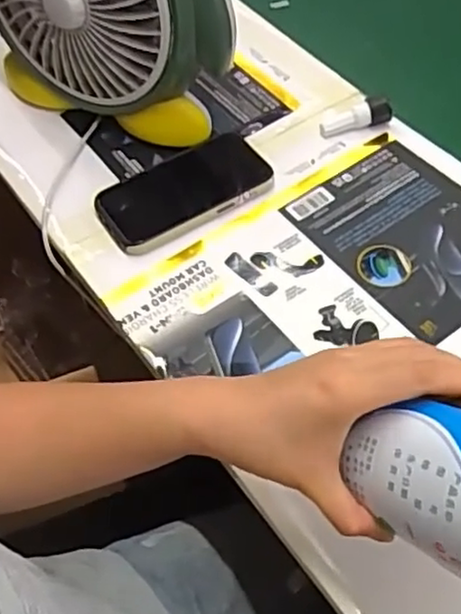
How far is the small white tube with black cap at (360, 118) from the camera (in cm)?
62.9
